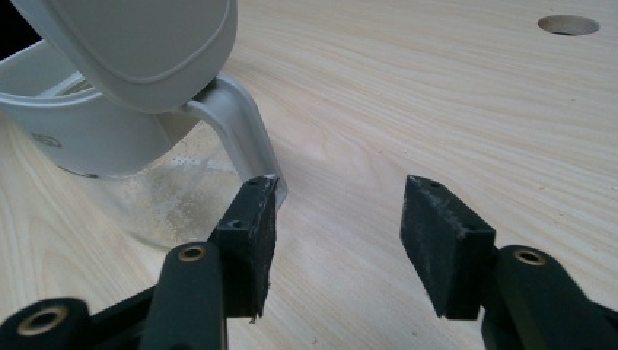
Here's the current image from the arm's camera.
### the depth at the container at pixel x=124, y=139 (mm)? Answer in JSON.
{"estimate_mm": 124}

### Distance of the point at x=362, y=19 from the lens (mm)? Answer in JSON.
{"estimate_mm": 374}

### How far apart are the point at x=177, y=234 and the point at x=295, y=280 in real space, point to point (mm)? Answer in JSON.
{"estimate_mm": 72}

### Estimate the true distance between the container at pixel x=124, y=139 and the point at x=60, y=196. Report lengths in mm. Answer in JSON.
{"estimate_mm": 156}

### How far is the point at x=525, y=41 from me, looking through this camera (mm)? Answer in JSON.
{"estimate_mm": 295}

